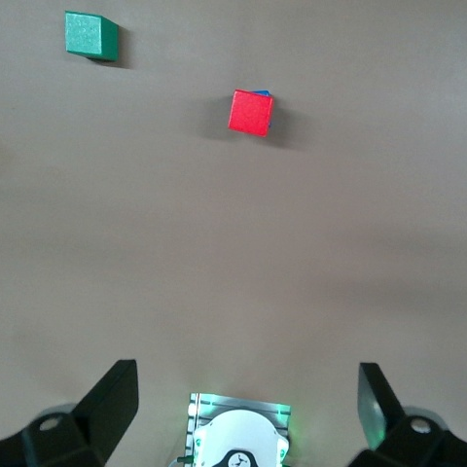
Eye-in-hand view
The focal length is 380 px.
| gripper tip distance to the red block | 389 millimetres. |
